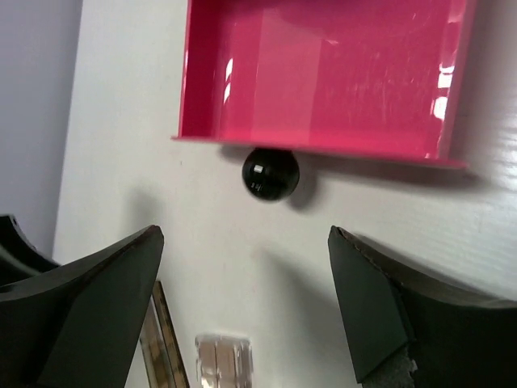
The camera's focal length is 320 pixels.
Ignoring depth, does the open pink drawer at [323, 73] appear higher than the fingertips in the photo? Yes.
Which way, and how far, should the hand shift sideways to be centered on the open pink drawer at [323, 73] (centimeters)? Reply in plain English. The side-to-side move that centers the gripper on the open pink drawer at [323, 73] is 4 cm right.
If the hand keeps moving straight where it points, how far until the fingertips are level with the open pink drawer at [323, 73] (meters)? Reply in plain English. Along the gripper's pointing direction, the open pink drawer at [323, 73] lies ahead of the fingertips by 0.08 m.
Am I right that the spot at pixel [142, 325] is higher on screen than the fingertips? No.
